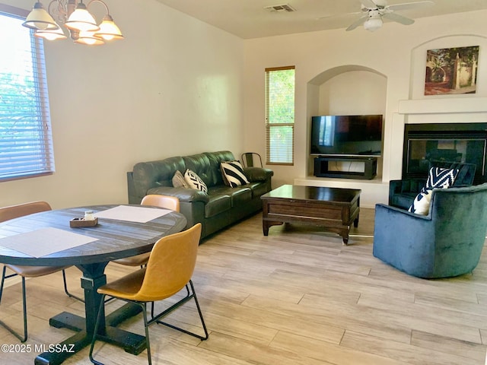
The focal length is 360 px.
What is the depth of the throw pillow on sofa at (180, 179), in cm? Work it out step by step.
Endpoints: (176, 170), (187, 188)
True size ≈ 25.6 cm
Size in the image = √((187 − 176)² + (188 − 170)²) = 21 px
Distance = focal length × true size ÷ size in the image = 360 × 25.6 ÷ 21 = 438.9 cm
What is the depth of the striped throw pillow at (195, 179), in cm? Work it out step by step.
Endpoints: (185, 171), (206, 193)
True size ≈ 38.8 cm
Size in the image = √((206 − 185)² + (193 − 171)²) = 30 px
Distance = focal length × true size ÷ size in the image = 360 × 38.8 ÷ 30 = 465.6 cm
